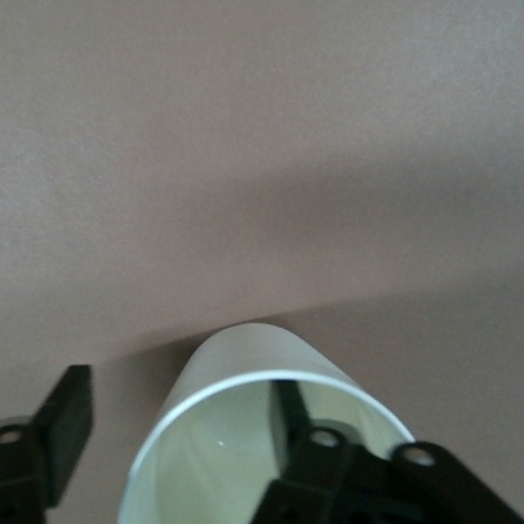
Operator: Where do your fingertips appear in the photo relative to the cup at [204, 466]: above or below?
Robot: The fingertips appear above the cup at [204, 466] in the photo.
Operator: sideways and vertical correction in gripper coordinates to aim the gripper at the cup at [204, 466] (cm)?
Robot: It's 0.8 cm to the right and 3.2 cm down in the gripper's frame.
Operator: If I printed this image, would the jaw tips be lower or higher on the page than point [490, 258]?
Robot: In the image, the jaw tips appear lower than point [490, 258].
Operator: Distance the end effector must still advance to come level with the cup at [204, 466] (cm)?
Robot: About 2.0 cm, forward only.
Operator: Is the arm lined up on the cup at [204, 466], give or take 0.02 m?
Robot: nope
